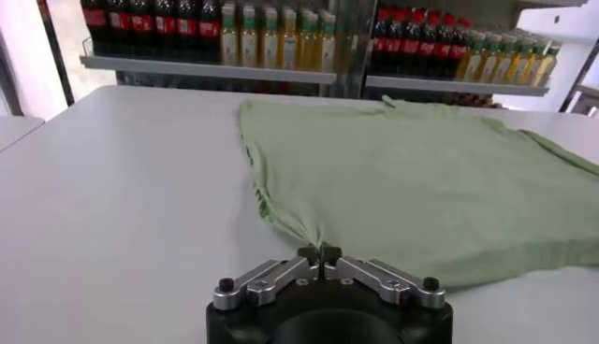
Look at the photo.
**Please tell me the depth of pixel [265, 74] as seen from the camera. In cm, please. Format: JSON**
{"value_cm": 113.8}

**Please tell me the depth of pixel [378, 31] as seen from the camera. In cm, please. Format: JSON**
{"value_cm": 114.8}

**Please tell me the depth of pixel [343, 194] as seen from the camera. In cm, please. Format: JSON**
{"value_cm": 37.4}

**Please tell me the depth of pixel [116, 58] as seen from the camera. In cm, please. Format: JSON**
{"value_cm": 104.3}

